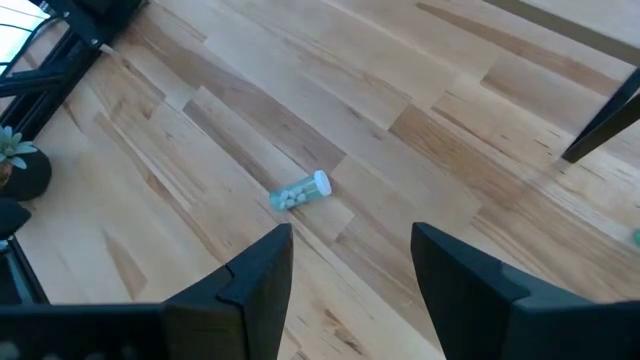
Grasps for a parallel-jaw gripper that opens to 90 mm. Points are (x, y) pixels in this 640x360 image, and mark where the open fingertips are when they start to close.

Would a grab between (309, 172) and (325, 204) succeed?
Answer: Yes

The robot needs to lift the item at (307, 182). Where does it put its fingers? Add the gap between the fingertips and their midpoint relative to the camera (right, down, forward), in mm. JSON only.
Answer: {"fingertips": [[265, 206], [340, 183]], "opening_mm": 88, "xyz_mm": [-27, 15, 346]}

